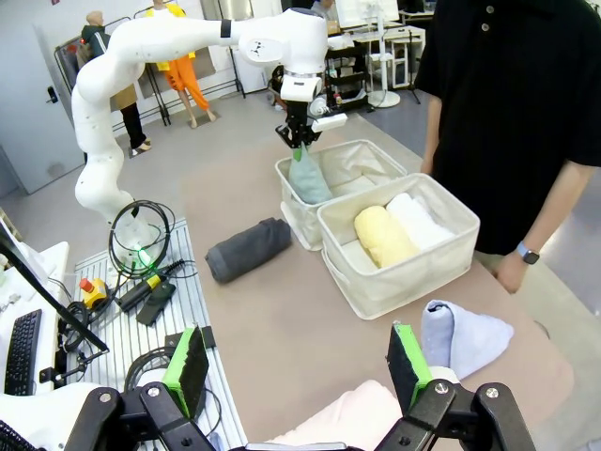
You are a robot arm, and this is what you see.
If you measured from the camera, would the surface at <231, 162> or the surface at <35, 201> be closer?
Answer: surface at <231, 162>
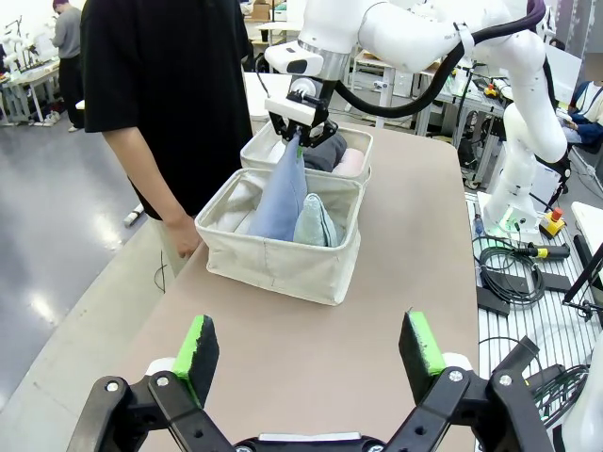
If you measured from the camera, would the surface at <513, 155> or the surface at <137, 168> be closer?
Answer: surface at <137, 168>
